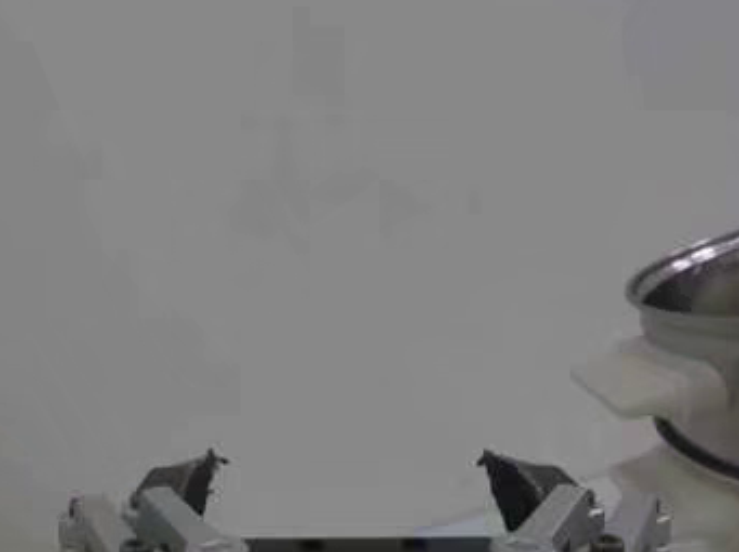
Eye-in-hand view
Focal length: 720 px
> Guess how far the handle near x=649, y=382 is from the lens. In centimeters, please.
32.7 cm.
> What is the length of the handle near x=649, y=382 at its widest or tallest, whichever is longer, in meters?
0.072 m.
